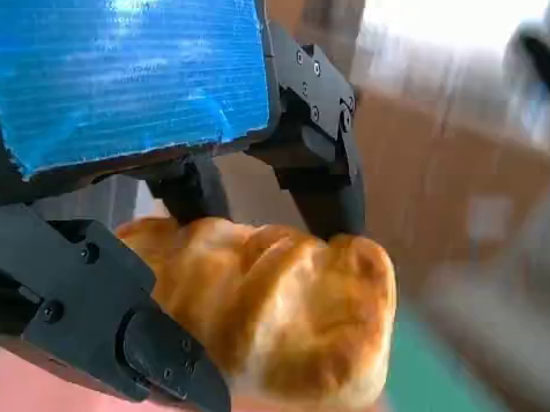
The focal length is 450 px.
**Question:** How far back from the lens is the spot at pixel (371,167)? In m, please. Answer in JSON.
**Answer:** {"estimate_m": 2.30}

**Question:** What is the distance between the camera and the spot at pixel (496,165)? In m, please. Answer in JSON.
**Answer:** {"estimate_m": 1.68}

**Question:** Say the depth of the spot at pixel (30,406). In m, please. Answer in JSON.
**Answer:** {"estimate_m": 0.22}

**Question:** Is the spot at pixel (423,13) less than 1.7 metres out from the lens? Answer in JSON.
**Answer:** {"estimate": false}

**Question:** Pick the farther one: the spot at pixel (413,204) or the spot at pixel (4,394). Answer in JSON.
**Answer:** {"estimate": "spot at pixel (413,204)"}

